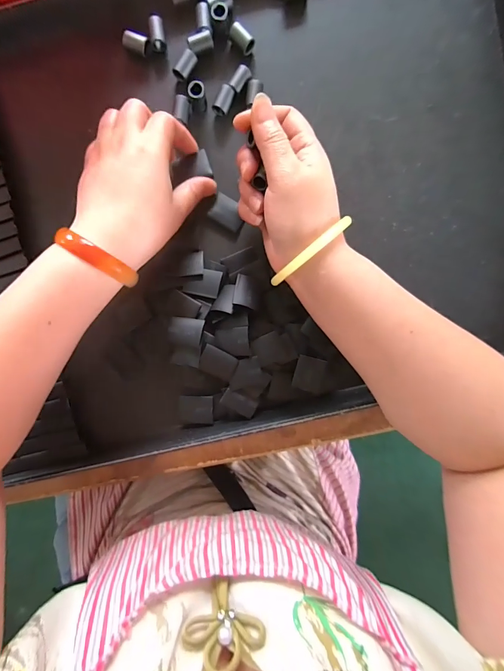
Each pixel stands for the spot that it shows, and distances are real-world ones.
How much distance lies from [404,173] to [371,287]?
0.454ft

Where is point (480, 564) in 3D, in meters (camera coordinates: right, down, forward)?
(0.146, 0.147, 0.223)

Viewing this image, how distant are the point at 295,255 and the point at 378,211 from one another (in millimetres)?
125

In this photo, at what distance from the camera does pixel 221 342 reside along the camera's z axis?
0.30 m

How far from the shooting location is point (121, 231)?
23.5cm

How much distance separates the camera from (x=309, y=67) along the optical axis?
30.2 cm

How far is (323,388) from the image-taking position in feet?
1.03

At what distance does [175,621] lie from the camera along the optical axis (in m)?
0.21

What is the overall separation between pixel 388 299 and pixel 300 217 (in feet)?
0.27

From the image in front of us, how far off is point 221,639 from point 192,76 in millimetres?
429

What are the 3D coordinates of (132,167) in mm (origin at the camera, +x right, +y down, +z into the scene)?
(-83, -117, 236)

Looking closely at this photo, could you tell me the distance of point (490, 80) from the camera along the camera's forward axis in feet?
0.99

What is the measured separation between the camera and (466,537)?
0.24 metres

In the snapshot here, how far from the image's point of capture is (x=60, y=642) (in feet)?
0.70

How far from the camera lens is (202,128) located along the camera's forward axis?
11.94 inches

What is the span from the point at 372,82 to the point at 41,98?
0.29 meters

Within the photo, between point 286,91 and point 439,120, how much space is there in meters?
0.13

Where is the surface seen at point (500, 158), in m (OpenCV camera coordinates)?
(0.214, -0.153, 0.306)
